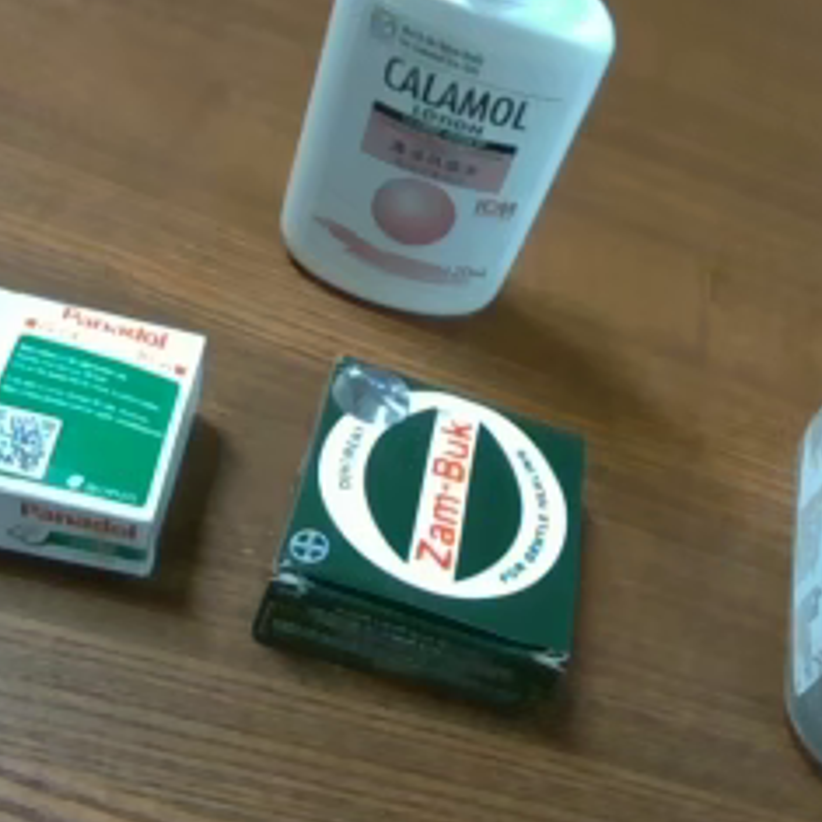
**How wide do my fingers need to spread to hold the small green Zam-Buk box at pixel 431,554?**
About 0.060 metres.

